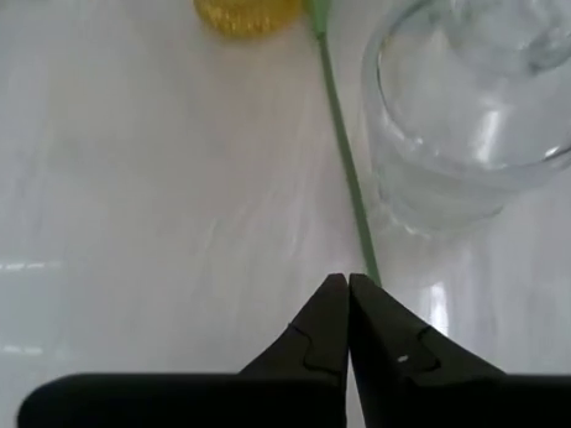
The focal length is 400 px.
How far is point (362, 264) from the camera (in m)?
0.183
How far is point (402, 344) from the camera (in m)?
0.067
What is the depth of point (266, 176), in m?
0.201
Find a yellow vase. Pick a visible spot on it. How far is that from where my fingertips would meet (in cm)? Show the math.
Where the fingertips would meet: pixel (348, 292), depth ≈ 10.9 cm
Yellow vase: pixel (262, 19), depth ≈ 21.5 cm
Forward = object depth - fingertip depth = 21.5 - 10.9 = 10.6 cm
Right of the fingertips ≈ -3.6 cm
Down from the fingertips ≈ -12.9 cm
Total distance = √(forward² + right² + down²) = √(10.6² + (-3.6)² + (-12.9)²) = 17.1 cm
